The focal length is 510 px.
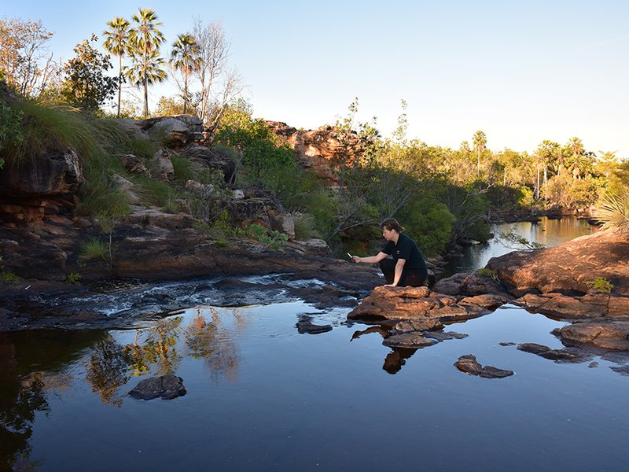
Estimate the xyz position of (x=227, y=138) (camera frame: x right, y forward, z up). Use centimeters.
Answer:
(-426, 2489, 481)

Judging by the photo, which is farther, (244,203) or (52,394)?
(244,203)

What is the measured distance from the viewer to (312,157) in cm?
4100

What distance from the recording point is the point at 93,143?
14.1 m

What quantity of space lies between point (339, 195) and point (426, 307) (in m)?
17.8

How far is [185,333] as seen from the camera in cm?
742

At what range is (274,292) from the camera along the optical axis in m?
10.7

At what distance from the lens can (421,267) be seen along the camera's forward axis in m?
9.18

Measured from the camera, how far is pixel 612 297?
9.03 metres

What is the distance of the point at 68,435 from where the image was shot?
14.1 feet

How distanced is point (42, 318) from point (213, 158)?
48.6ft

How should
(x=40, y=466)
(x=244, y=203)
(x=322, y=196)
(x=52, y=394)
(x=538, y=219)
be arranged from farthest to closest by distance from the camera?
(x=538, y=219) → (x=322, y=196) → (x=244, y=203) → (x=52, y=394) → (x=40, y=466)

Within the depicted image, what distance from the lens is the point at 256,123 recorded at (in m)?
24.9

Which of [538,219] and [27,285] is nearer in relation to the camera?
[27,285]

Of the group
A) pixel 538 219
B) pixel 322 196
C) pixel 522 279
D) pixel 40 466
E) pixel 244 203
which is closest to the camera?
pixel 40 466

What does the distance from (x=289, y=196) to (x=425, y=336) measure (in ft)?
54.5

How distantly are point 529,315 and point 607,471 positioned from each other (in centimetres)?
551

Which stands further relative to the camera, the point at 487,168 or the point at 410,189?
the point at 487,168

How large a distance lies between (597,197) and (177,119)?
210 feet

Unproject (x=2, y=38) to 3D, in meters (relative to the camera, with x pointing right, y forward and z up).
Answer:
(-12.38, 20.14, 7.82)

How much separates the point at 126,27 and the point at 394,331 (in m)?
43.1

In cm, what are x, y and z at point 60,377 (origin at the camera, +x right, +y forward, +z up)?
(-279, 556, -155)

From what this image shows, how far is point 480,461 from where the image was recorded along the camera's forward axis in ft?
13.1
